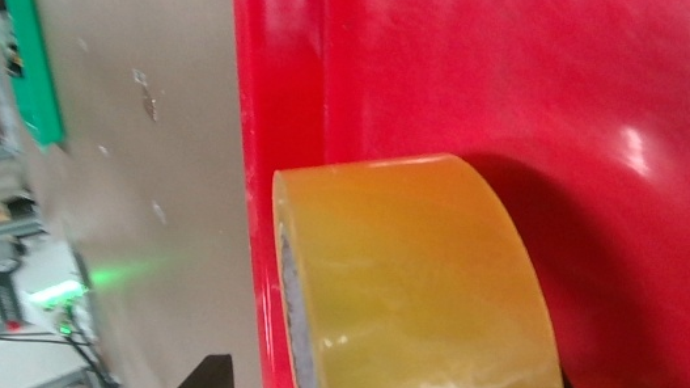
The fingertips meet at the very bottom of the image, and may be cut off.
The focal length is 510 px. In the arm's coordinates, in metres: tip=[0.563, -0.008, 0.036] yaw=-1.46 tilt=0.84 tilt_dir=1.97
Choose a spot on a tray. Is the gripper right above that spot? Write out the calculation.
Tray: pixel (538, 25)
Going straight down, the gripper lands at: (387, 370)
Offset right in the image ≈ 0.025 m
Offset up in the image ≈ 0.106 m
Image right, in the arm's axes = (cos(yaw), sin(yaw)) = (cos(-1.46), sin(-1.46)) = (0.111, -0.994)
Image up, in the arm's axes = (-sin(yaw), cos(yaw)) = (0.994, 0.111)
Move = offset right × image right + offset up × image up = 0.025 × (0.111, -0.994) + 0.106 × (0.994, 0.111) = (0.108, -0.013) m
Goal = tip + move = (0.563, -0.008) + (0.108, -0.013) = (0.671, -0.021) m
Distance to move = √(0.108² + (-0.013)²) = 0.109 m
Lined up (within 0.02 m)? 0.109 ≥ 0.02, so no
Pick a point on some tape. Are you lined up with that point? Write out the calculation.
Tape: pixel (424, 353)
Going straight down, the gripper lands at: (387, 370)
Offset right in the image ≈ 0.045 m
Offset up in the image ≈ 0.044 m
Image right, in the arm's axes = (cos(yaw), sin(yaw)) = (cos(-1.46), sin(-1.46)) = (0.111, -0.994)
Image up, in the arm's axes = (-sin(yaw), cos(yaw)) = (0.994, 0.111)
Move = offset right × image right + offset up × image up = 0.045 × (0.111, -0.994) + 0.044 × (0.994, 0.111) = (0.049, -0.040) m
Goal = tip + move = (0.563, -0.008) + (0.049, -0.040) = (0.612, -0.048) m
Distance to move = √(0.049² + (-0.040)²) = 0.063 m
Lined up (within 0.02 m)? 0.063 ≥ 0.02, so no
